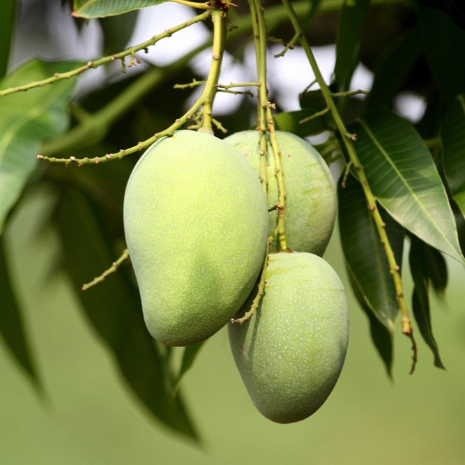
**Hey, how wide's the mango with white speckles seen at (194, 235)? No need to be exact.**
7cm

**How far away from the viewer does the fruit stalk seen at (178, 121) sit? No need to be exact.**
59cm

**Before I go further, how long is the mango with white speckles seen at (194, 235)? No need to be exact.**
11cm

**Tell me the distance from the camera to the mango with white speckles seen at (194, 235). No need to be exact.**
56cm

